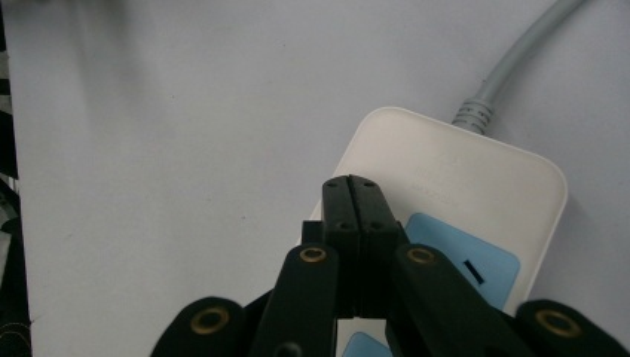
Operator: Quick one: point <430, 79> or point <489, 162>, which is farther out from the camera?
Robot: It would be point <430, 79>.
Operator: From this vantage point, how far off is point <39, 336>?
Robot: Maybe 6.6in.
Operator: From the viewpoint of this shot, is point <238, 326> under 5in away?
Robot: Yes
